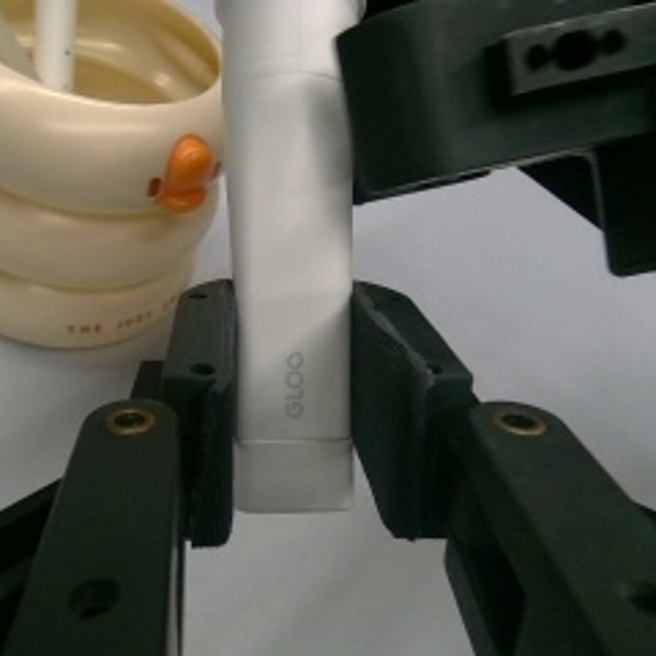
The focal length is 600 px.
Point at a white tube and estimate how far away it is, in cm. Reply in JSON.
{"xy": [285, 129], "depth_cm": 8.9}
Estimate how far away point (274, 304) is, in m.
0.09
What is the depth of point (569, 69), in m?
0.08
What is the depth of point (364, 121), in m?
0.09
